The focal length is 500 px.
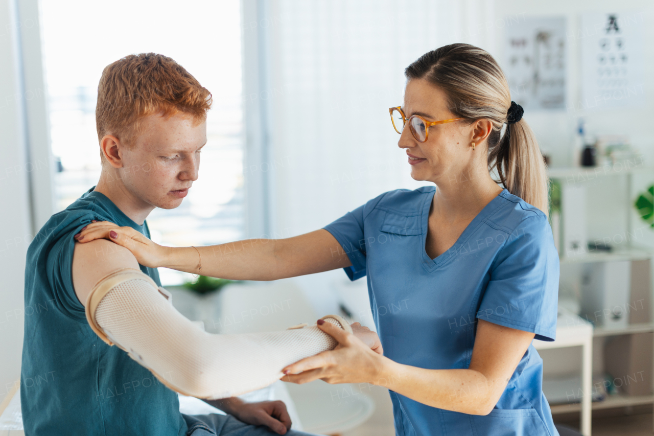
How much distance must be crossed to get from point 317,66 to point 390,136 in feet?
1.70

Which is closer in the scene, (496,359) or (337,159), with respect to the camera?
(496,359)

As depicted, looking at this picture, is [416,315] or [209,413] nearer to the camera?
[416,315]

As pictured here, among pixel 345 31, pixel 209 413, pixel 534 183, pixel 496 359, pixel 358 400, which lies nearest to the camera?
pixel 496 359

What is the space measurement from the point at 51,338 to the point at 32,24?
86.0 inches

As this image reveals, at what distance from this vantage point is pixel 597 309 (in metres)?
2.59

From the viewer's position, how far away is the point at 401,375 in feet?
2.83

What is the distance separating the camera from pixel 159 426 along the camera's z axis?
40.0 inches

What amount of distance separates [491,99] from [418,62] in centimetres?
19

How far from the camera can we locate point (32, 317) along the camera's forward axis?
0.89 meters

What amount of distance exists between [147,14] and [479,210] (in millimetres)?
2196

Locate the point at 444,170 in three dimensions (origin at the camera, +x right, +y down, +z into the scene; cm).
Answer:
(27, -11, 113)

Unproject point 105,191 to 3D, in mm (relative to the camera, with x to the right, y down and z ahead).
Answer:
(-441, -53, 987)

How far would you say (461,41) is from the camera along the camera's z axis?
8.46 ft

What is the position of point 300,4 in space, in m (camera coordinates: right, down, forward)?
(-0.13, -1.06, 2.46)

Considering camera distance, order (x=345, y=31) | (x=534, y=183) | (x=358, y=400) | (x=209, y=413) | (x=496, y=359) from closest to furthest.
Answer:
1. (x=496, y=359)
2. (x=534, y=183)
3. (x=209, y=413)
4. (x=358, y=400)
5. (x=345, y=31)

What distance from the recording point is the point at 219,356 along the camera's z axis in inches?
29.9

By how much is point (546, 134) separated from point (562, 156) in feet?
0.47

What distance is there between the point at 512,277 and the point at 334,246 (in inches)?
18.4

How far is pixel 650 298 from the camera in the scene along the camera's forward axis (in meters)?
2.54

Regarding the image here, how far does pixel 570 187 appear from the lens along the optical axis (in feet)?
7.93

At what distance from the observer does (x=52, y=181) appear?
2.59m

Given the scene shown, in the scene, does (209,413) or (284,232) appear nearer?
(209,413)
